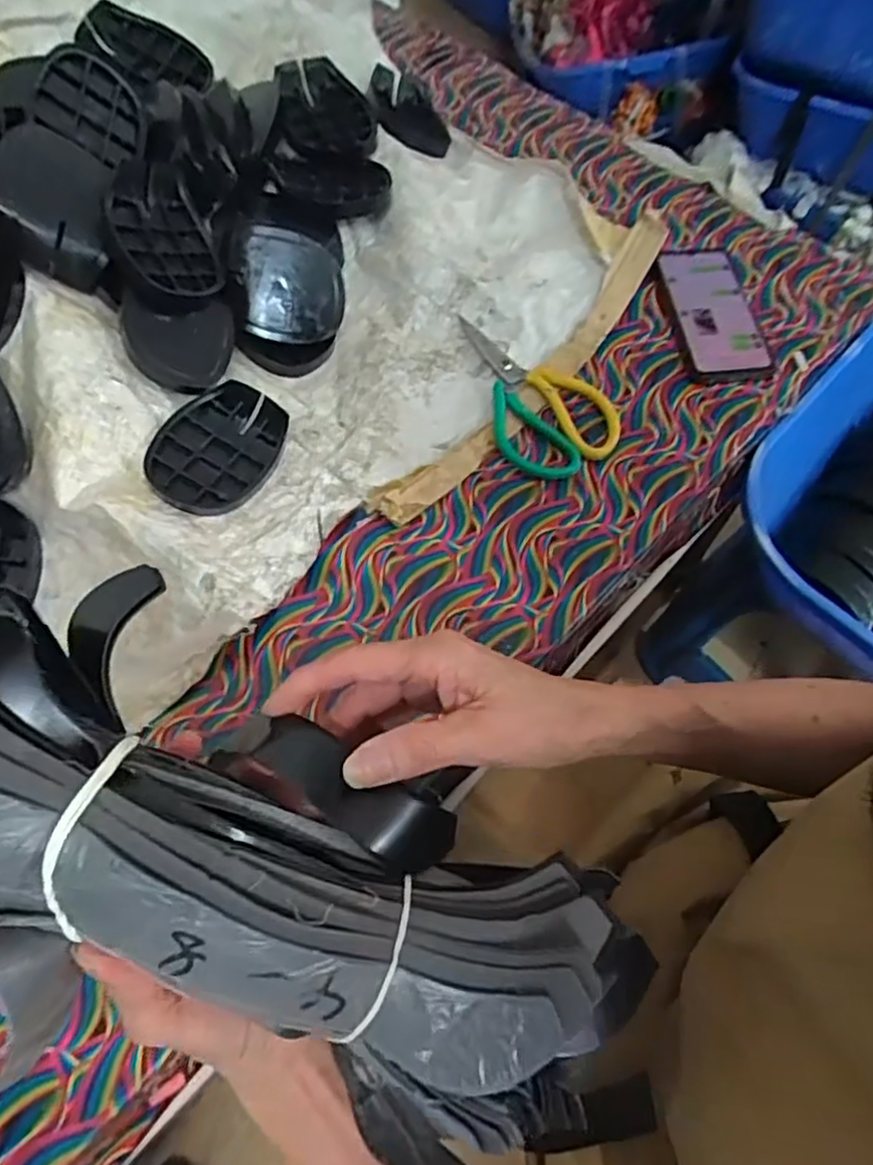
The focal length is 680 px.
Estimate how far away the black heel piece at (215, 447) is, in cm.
54.4
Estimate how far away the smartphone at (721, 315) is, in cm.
65.0
